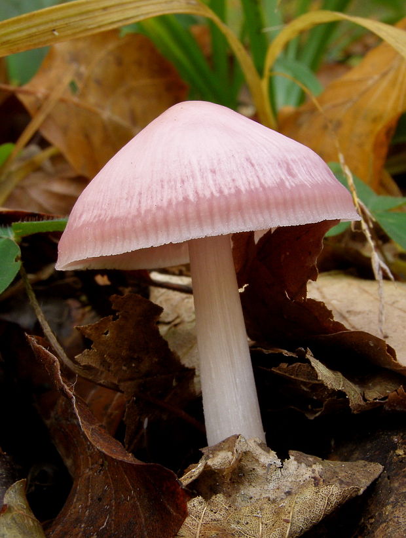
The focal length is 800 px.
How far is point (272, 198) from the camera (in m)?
0.127
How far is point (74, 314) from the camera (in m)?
0.208
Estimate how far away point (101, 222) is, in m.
0.130
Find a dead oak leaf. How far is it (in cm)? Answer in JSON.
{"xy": [105, 474], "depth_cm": 13.6}
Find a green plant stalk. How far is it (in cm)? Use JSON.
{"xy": [46, 324], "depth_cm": 15.8}
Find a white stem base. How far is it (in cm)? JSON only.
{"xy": [222, 343], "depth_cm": 15.0}
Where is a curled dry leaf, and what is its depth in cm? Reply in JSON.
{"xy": [266, 491], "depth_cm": 13.2}
